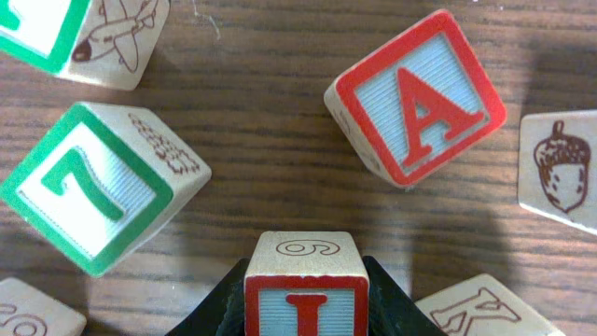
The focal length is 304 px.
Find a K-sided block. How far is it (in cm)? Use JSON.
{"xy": [485, 308], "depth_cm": 8.9}
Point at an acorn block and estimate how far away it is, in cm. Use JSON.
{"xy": [559, 168], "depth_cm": 8.1}
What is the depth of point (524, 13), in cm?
9.2
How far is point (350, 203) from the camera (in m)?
0.099
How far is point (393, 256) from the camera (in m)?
0.102
